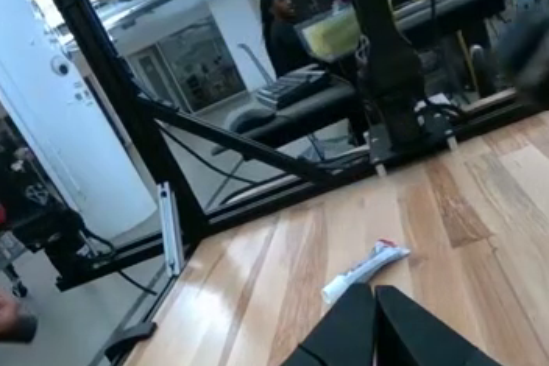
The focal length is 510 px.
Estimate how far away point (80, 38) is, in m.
0.705
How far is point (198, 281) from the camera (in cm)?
66.8
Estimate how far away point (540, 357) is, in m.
0.319
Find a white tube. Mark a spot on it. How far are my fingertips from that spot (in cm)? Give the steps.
Where the fingertips would meet: pixel (373, 306), depth ≈ 10.9 cm
White tube: pixel (389, 253), depth ≈ 49.8 cm
Ahead = object depth - fingertip depth = 49.8 - 10.9 = 38.9 cm
Right of the fingertips ≈ 5.3 cm
Down from the fingertips ≈ 1.4 cm
Distance = √(ahead² + right² + down²) = √(38.9² + 5.3² + 1.4²) = 39.3 cm
